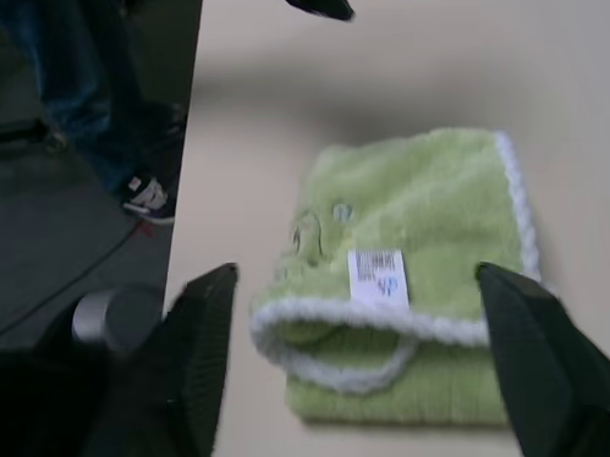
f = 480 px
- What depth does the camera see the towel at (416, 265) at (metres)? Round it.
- 0.24 metres.
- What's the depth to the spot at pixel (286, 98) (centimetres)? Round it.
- 38 centimetres.
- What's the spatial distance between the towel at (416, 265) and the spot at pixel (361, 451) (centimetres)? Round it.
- 10 centimetres.
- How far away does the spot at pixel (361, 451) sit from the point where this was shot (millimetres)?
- 233 millimetres.
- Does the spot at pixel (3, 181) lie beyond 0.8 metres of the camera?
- Yep.
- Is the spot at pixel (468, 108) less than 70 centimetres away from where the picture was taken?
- Yep.
